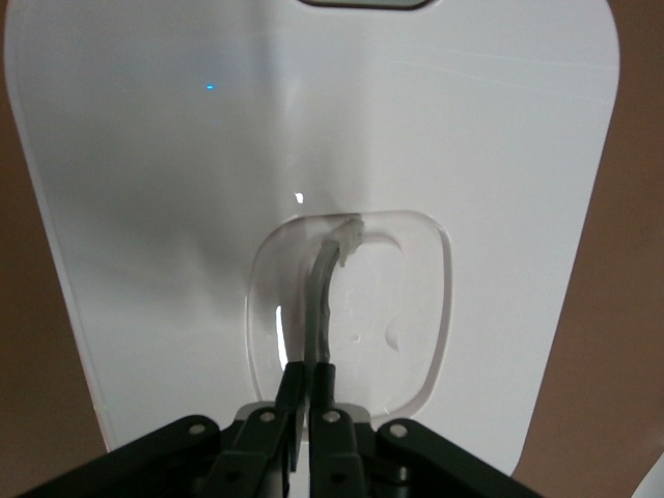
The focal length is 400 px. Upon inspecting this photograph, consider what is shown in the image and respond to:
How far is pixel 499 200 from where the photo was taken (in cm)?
25.1

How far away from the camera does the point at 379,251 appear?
0.221 meters

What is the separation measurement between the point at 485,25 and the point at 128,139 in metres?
0.191

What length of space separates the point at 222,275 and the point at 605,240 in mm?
350

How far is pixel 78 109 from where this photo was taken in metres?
0.148

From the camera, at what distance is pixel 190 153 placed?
164 mm

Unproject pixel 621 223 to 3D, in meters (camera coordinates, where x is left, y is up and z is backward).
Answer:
(-0.262, 0.027, -0.364)

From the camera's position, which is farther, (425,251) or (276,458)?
(425,251)

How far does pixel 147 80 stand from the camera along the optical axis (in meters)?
0.150

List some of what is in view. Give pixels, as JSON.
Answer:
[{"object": "clear-grey handle strap", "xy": [324, 301]}]

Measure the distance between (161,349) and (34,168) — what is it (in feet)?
0.309

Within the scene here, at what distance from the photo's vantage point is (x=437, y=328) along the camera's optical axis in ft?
0.885

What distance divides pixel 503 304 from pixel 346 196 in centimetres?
17.3

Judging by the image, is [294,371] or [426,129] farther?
[426,129]

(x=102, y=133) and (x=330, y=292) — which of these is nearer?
(x=102, y=133)

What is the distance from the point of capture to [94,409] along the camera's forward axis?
0.223 meters

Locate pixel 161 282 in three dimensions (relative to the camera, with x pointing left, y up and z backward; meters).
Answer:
(0.078, -0.013, -0.181)

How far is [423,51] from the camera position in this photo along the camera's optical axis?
18.9cm
